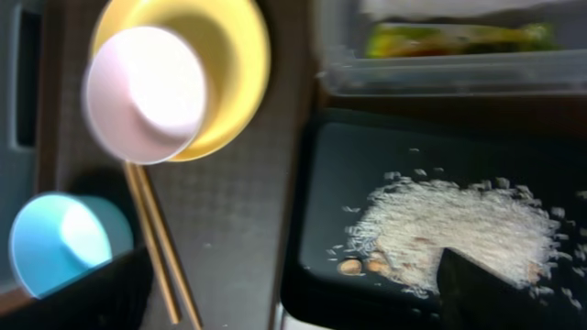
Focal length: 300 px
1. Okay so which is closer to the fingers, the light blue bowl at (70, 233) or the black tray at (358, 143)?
The black tray
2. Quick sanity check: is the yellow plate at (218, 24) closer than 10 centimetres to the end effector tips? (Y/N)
N
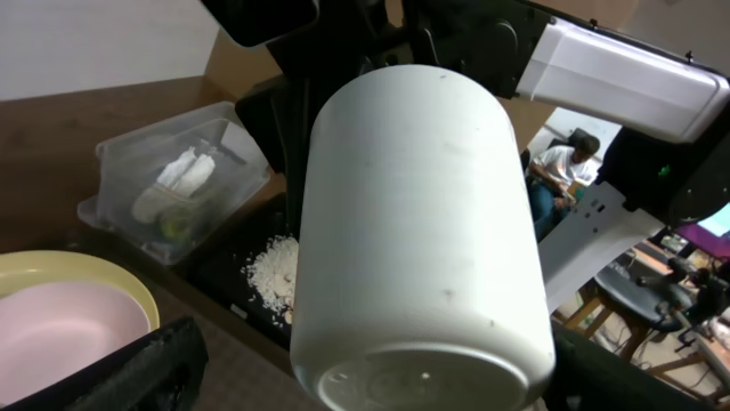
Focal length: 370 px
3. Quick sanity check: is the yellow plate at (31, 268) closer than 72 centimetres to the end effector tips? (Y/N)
Y
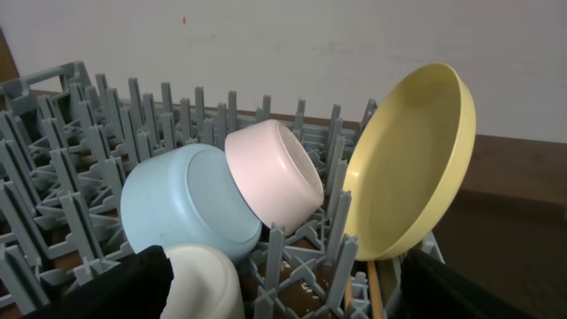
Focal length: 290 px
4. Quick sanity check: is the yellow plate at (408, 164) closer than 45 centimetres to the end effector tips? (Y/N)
Y
